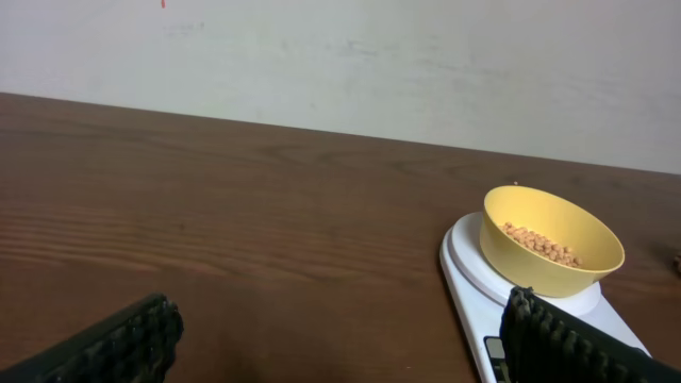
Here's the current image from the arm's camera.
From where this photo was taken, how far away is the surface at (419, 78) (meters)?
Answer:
Close to 0.579 m.
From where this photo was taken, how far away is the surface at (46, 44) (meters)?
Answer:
Close to 0.508 m.
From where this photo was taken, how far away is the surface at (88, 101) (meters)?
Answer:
Close to 0.556 m.
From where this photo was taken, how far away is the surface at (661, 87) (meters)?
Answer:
Close to 0.623 m.
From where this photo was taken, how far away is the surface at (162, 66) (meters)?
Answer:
Close to 0.537 m.
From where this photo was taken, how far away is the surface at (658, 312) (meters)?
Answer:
Close to 0.358 m.
